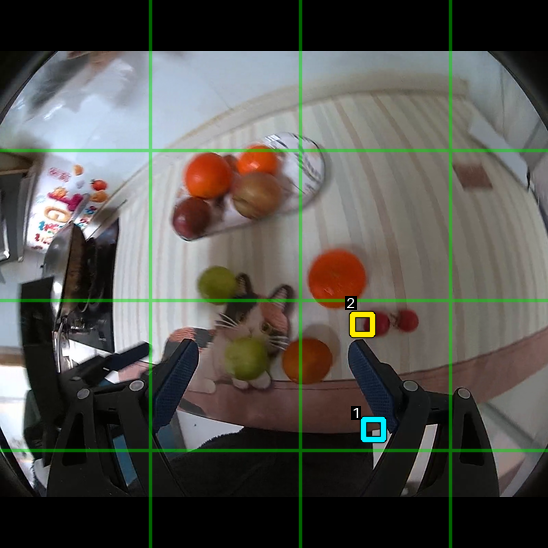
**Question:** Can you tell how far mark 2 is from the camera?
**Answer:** Approximately 23.0 cm.

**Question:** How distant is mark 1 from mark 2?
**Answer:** Approximately 14.3 cm.

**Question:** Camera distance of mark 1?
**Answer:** Approximately 20.1 cm.

